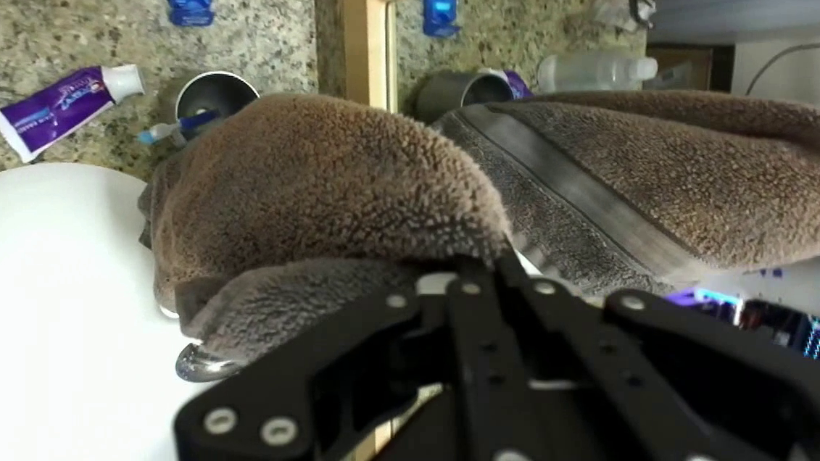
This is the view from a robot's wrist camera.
What's the physical length of the toothpaste tube?
Approximately 13.2cm.

